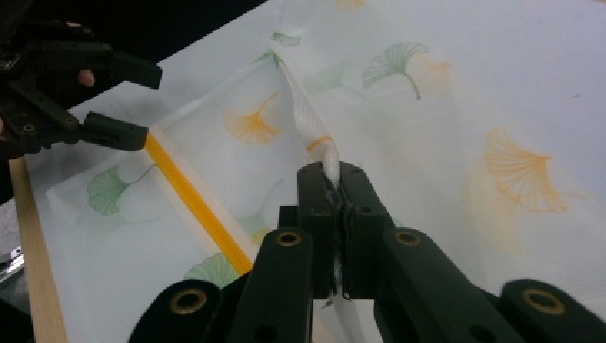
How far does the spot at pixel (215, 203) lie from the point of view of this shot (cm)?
Somewhere near 23.0 centimeters.
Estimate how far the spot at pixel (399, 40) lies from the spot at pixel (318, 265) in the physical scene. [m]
About 0.280 meters, straight-line.
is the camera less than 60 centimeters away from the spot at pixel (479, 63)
yep
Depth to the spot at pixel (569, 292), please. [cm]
15.4 centimeters from the camera.
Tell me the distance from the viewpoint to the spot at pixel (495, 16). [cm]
29.6 centimeters from the camera.
